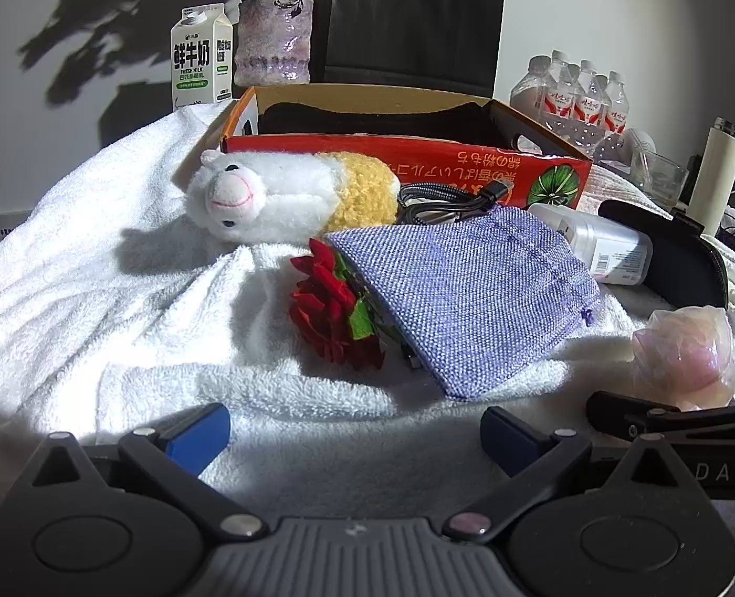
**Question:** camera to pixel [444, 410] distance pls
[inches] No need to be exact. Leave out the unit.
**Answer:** 6

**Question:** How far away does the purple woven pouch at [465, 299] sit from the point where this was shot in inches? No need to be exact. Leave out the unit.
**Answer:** 7

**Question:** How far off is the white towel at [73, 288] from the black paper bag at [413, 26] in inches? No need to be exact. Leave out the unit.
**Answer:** 21

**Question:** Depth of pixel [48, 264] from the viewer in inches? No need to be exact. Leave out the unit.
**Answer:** 9

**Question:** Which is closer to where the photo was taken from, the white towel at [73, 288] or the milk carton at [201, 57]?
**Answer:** white towel

